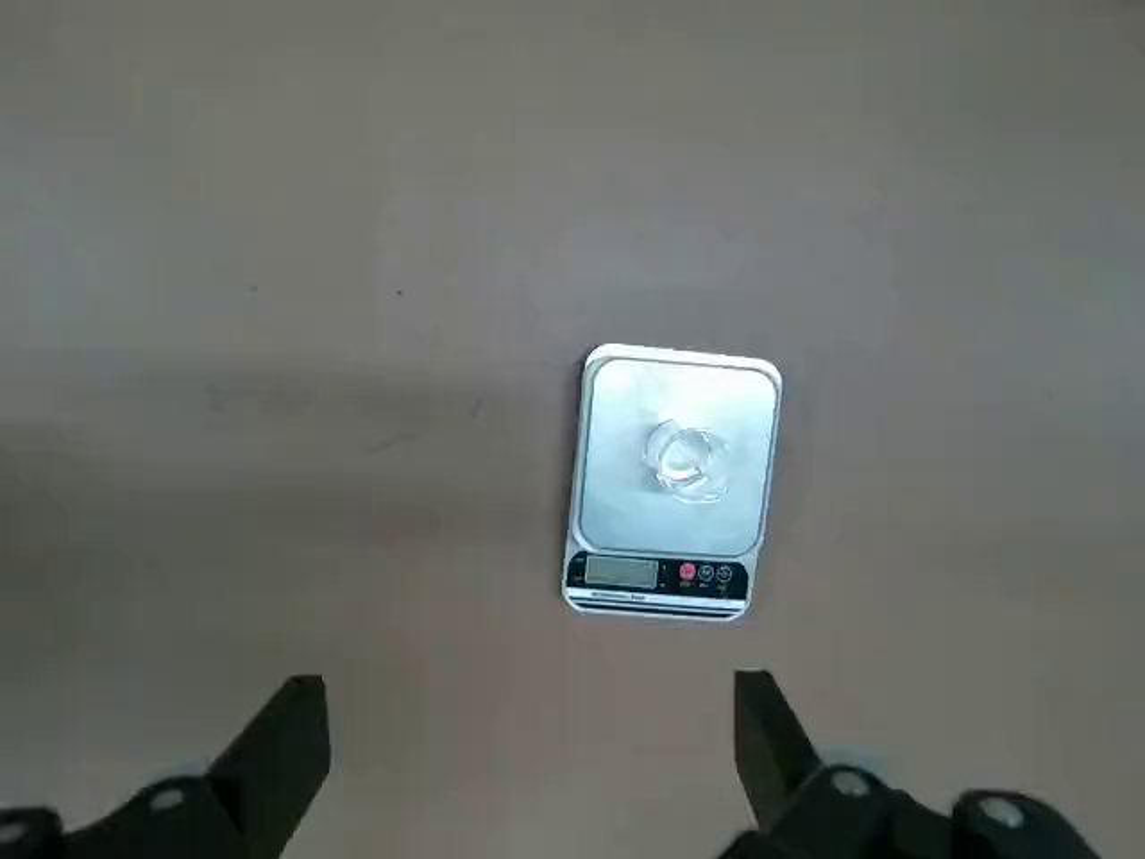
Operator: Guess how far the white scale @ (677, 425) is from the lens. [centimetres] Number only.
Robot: 49.7
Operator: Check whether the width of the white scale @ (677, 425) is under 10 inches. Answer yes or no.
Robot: yes
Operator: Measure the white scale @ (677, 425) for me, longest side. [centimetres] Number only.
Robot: 20.2
